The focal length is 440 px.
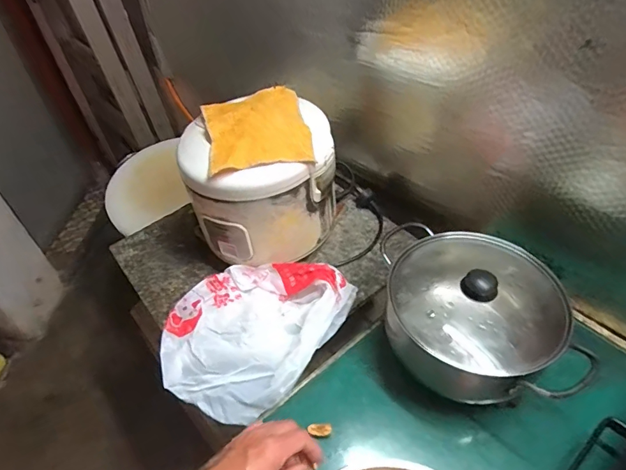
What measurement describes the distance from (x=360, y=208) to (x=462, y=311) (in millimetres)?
408

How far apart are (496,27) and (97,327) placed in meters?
1.787

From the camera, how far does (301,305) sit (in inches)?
28.77

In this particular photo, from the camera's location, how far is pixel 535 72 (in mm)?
584

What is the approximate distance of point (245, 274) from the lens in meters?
0.775

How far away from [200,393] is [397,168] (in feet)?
2.183

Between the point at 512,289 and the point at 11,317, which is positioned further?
the point at 11,317

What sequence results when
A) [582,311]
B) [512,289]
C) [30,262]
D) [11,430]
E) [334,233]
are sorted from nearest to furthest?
[512,289] < [582,311] < [334,233] < [11,430] < [30,262]

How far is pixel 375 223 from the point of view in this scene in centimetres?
89.4

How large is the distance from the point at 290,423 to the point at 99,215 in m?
1.871

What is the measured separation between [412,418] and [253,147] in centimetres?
45.6

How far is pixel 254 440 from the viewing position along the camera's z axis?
0.463m

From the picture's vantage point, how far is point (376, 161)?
102.7cm

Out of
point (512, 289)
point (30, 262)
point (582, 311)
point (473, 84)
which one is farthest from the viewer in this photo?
point (30, 262)

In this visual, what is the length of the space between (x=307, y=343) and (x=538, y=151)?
16.87 inches

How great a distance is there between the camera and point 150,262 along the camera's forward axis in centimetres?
86.4

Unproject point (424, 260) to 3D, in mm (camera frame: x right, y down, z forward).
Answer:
(159, 37, 637)

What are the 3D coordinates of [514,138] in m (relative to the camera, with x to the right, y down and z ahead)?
(0.290, -0.139, 0.650)

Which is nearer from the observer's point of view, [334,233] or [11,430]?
[334,233]

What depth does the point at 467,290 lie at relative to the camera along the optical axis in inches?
22.56

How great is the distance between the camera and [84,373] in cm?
164.0

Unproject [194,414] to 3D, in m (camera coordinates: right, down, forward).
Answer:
(-0.435, 0.654, 1.581)

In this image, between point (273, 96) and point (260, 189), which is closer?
point (260, 189)
